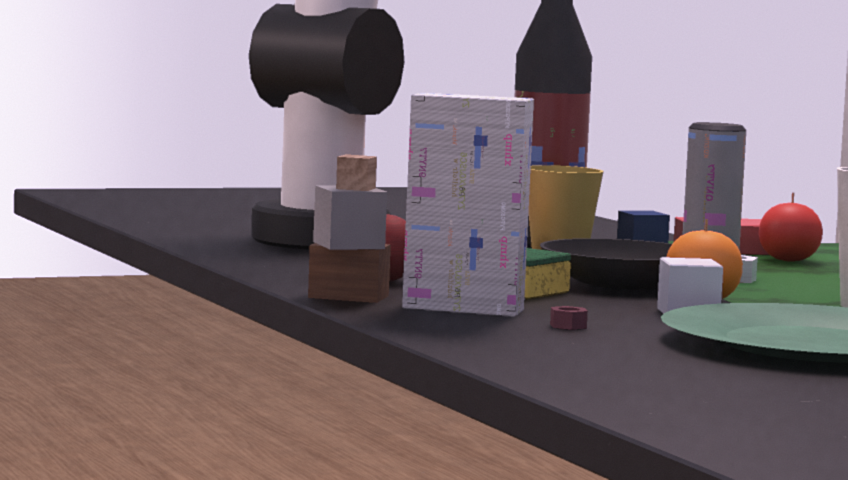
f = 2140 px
Which sits further from the lens, point (x=843, y=362) or the bowl at (x=612, y=268)?
I'd go with the bowl at (x=612, y=268).
Which sits further from the lens, point (x=529, y=227) or the block at (x=350, y=218)?
I'd go with point (x=529, y=227).
Which sits further from the lens, point (x=607, y=230) or point (x=703, y=415)?
I'd go with point (x=607, y=230).
Which sits further from the lens, point (x=579, y=47) or point (x=475, y=250)?
I'd go with point (x=579, y=47).
